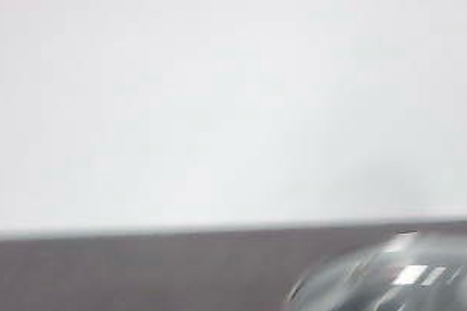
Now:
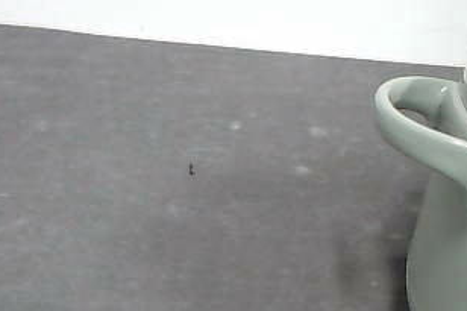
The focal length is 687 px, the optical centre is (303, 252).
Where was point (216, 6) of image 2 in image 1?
[74, 202]
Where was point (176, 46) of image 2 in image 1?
[40, 241]
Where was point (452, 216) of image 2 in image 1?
out of view
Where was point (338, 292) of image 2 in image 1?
out of view
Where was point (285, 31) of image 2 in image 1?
[143, 215]
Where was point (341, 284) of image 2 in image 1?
out of view
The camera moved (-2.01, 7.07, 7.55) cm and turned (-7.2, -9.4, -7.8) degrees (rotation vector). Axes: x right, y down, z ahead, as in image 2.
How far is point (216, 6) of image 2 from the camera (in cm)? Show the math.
Same point in image 1: (74, 202)
Lens distortion: small
With the camera's turn undone = (74, 202) rotated by (7.2, 9.4, 7.8) degrees = (205, 95)
Parallax in y = 95 - 6 = 89 px
Pixels from centre = 95 - 252 = -157 px
Depth = (focal length * move down - pixels from centre * move ahead) / parallax = (687 * 7.07 - (-157) * 7.55) / 89 = (4857.09 - (-1185.35)) / 89 = 6042.44 / 89 = 67.9 cm
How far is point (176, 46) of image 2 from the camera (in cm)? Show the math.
Same point in image 1: (40, 241)
Lens distortion: small
With the camera's turn undone = (40, 241) rotated by (7.2, 9.4, 7.8) degrees = (169, 130)
Parallax in y = 130 - 46 = 84 px
Pixels from centre = 130 - 252 = -122 px
Depth = (focal length * move down - pixels from centre * move ahead) / parallax = (687 * 7.07 - (-122) * 7.55) / 84 = (4857.09 - (-921.1)) / 84 = 5778.19 / 84 = 68.8 cm
